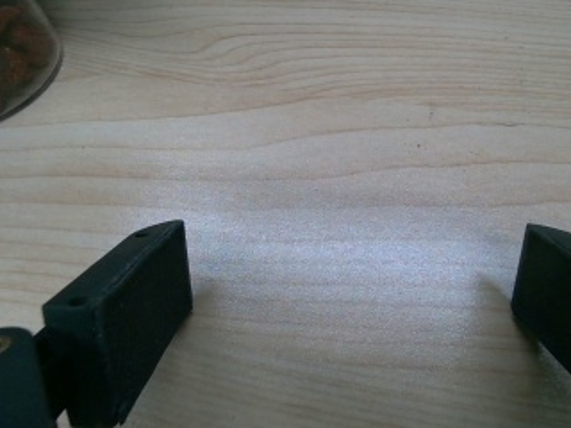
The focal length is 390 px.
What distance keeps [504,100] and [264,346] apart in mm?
113

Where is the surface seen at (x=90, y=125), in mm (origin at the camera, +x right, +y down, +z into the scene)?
(-65, -29, 134)

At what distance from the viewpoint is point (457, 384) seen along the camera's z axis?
0.087 metres

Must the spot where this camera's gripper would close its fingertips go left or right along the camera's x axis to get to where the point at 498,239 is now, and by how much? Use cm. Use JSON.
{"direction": "right", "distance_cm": 4.2}

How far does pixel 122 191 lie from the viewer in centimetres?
12.0

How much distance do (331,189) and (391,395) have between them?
57 mm

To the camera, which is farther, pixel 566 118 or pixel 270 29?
pixel 270 29

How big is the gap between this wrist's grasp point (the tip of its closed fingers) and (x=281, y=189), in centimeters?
2.4

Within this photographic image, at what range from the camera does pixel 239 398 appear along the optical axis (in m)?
0.090

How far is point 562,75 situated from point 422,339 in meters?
0.113

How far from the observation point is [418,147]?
121 millimetres

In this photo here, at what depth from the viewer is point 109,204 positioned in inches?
4.65

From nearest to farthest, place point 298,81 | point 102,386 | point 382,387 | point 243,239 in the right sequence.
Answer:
1. point 102,386
2. point 382,387
3. point 243,239
4. point 298,81

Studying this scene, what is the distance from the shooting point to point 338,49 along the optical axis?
0.477 ft

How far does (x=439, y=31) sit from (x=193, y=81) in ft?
0.317

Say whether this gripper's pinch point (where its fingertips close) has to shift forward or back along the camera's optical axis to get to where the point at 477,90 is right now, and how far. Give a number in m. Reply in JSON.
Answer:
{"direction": "forward", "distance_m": 0.020}

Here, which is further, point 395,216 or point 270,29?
point 270,29

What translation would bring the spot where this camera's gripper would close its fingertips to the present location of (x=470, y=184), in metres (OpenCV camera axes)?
(0.038, -0.015, 0.002)

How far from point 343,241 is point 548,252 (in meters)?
0.050

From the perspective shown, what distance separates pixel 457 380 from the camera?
88 millimetres

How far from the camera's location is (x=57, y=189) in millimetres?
122

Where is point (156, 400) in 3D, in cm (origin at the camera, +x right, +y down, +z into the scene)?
(-2.9, 4.3, 9.1)

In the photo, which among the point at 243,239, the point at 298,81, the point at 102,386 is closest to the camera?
the point at 102,386

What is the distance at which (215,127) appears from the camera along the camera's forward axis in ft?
0.427

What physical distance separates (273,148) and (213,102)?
3.0 centimetres

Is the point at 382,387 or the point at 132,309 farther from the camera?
the point at 382,387

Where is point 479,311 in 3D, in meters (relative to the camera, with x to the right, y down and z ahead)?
(0.049, 0.025, 0.095)
